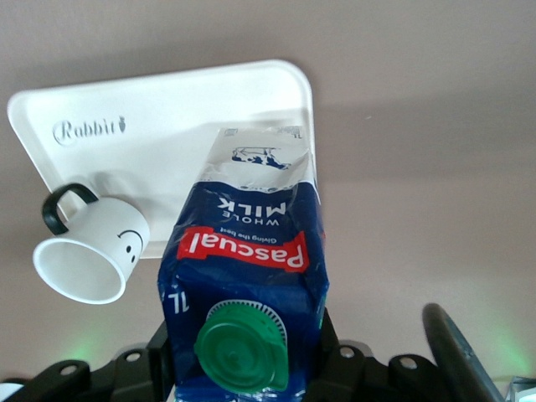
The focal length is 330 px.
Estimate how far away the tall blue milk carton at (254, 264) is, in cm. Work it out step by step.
Real size: about 5.8 cm
Opposite edges: (161, 264), (325, 264)
Size in the image = 325 - 161 = 164 px
Depth = focal length * real size / size in the image = 330 * 5.8 / 164 = 11.7 cm
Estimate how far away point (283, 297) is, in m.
0.104
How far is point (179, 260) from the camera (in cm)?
11.2
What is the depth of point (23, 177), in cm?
38.5
